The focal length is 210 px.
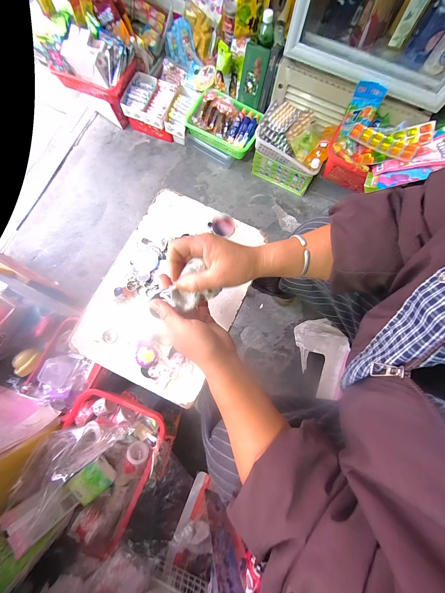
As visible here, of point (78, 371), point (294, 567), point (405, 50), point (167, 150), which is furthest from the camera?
point (167, 150)

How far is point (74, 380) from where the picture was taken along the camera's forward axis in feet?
1.609

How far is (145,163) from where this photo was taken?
89.1 centimetres

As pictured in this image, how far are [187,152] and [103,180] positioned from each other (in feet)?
1.214

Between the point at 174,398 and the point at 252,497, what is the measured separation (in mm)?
171

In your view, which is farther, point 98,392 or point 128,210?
point 128,210

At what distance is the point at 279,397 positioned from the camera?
72.1 centimetres

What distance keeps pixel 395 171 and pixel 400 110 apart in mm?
194

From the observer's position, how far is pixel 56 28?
28.01 inches

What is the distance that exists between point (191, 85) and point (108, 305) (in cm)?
98.2

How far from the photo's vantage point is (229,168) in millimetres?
901

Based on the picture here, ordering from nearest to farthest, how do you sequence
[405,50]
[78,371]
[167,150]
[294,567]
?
[294,567] < [78,371] < [405,50] < [167,150]

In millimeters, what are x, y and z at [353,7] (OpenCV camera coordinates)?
(380, -837, 619)

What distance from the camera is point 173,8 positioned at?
2.601 feet

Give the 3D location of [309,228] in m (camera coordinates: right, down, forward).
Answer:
(0.152, -0.119, 0.372)

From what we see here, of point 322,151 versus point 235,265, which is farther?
point 322,151

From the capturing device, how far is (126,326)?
1.186 feet

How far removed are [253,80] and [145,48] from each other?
1.366 feet

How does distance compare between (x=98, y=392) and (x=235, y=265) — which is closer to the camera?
(x=235, y=265)

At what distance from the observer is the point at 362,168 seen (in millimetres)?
698

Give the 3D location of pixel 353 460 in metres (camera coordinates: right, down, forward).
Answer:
(0.121, 0.152, 0.198)

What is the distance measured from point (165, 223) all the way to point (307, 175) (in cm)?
66.6

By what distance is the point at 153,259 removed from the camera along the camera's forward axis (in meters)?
0.372
